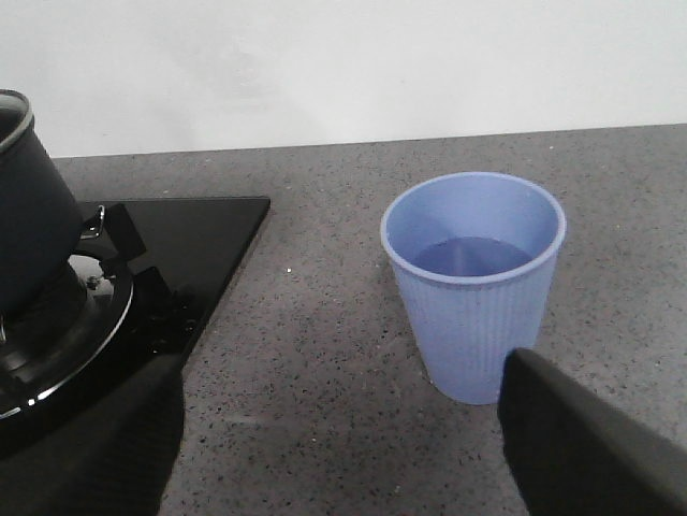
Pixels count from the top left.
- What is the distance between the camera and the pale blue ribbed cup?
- I'd estimate 231 millimetres.
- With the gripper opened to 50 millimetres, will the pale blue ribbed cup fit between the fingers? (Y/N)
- N
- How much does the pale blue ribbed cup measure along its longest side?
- I'd say 117 millimetres.
